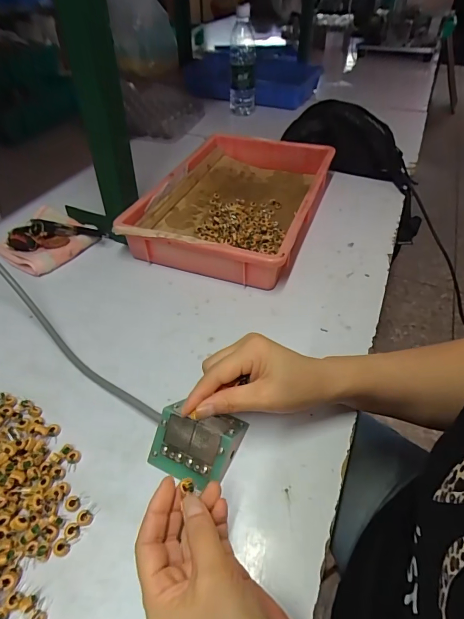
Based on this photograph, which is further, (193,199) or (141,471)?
(193,199)

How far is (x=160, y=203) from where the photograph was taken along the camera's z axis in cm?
59.1

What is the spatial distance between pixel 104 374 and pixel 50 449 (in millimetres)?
88

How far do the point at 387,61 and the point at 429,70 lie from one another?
16.6cm

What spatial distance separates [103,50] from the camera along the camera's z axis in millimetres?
410

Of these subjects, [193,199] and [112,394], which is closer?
[112,394]

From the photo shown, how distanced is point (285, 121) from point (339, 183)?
0.473 m

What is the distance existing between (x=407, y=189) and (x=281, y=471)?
23.67 inches

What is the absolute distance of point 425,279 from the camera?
1666 millimetres

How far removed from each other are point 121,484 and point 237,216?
0.417 meters

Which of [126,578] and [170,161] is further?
[170,161]

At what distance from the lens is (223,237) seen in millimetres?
549

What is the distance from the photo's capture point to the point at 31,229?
563 mm

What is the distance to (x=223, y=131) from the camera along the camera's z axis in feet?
3.449

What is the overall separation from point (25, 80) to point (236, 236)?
2.747 feet

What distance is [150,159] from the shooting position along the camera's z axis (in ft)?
2.876

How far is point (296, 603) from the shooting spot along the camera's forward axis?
10.21 inches

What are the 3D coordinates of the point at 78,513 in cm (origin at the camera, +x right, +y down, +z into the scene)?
(-12.6, 16.7, 30.1)

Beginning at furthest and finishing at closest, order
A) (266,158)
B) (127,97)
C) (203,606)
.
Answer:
(127,97)
(266,158)
(203,606)

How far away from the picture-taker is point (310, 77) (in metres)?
1.090

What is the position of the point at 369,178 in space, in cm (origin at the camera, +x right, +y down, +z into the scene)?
(27.3, -26.0, 73.1)

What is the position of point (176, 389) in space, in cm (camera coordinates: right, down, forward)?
(-5.9, 8.4, 38.8)

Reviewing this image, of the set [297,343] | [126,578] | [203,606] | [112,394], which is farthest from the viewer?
[297,343]
